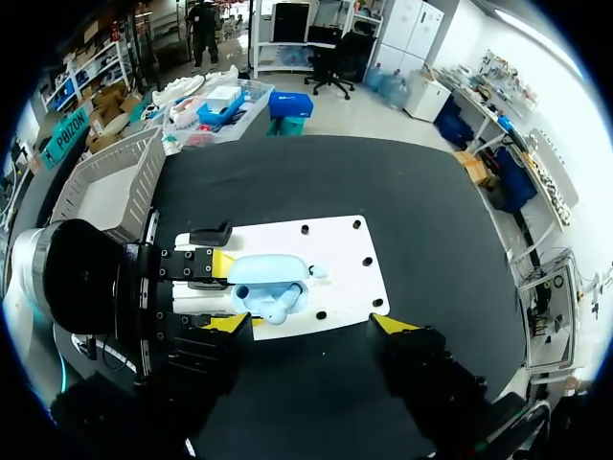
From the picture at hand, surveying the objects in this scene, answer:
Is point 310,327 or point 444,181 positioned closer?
point 310,327

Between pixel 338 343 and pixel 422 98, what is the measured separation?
2.743 metres

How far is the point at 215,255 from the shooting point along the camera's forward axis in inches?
4.79

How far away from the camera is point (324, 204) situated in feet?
1.077

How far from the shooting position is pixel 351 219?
0.311 meters

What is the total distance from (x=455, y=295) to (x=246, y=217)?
38.7 cm

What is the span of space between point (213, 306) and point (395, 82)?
2.898 m

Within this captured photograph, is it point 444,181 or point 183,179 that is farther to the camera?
point 444,181

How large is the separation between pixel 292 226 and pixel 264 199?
7.2 centimetres

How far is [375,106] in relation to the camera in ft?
6.649

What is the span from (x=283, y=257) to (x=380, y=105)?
9.117 ft

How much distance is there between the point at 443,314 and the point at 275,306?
1.004 feet

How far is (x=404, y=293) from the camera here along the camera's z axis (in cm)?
28.1

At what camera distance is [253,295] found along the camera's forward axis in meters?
0.120

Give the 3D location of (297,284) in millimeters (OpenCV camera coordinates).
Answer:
(-8, 27, 124)

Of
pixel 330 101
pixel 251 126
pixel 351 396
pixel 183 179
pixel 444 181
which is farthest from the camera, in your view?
pixel 330 101

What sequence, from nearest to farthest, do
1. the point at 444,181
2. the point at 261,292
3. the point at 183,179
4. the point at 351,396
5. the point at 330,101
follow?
the point at 261,292 < the point at 351,396 < the point at 183,179 < the point at 444,181 < the point at 330,101

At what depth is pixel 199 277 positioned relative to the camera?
0.116 meters

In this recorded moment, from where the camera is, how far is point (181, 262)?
0.118m

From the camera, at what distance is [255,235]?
0.280 metres

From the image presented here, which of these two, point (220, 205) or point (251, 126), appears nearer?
point (220, 205)

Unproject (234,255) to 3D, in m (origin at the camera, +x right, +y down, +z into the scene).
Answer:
(-0.105, 0.020, 0.263)

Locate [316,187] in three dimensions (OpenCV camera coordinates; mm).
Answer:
(10, -92, 342)
